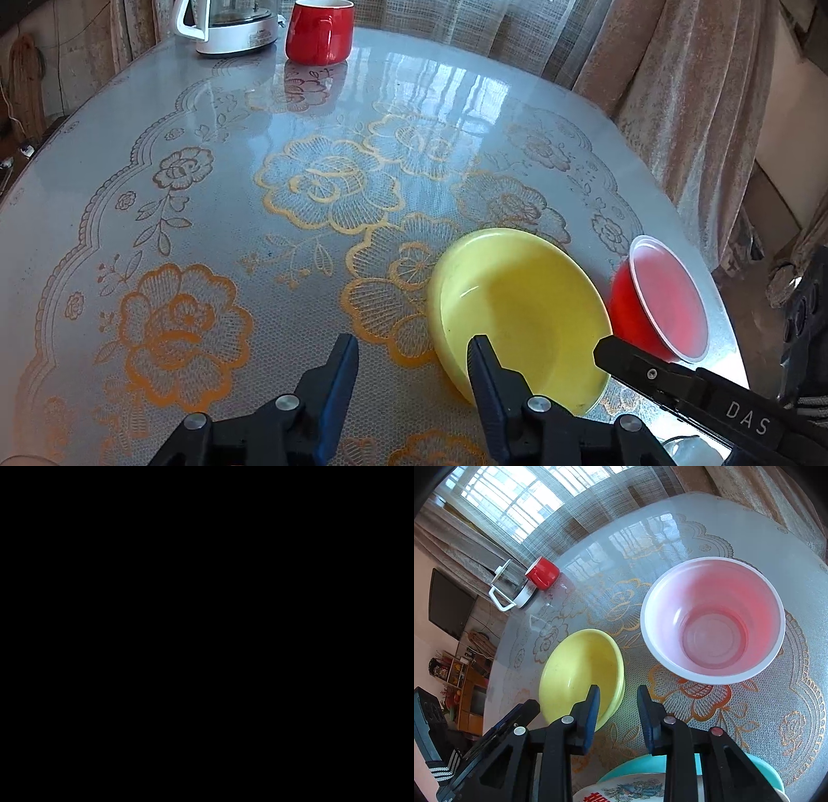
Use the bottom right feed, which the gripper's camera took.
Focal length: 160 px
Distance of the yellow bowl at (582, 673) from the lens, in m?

approximately 0.197 meters

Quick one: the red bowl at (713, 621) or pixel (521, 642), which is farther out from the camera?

pixel (521, 642)

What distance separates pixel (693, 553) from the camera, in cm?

approximately 21.3 centimeters

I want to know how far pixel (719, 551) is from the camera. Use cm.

approximately 18.8 centimeters

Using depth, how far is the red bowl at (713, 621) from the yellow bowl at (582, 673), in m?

approximately 0.167 meters

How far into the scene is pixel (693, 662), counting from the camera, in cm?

approximately 14.0 centimeters

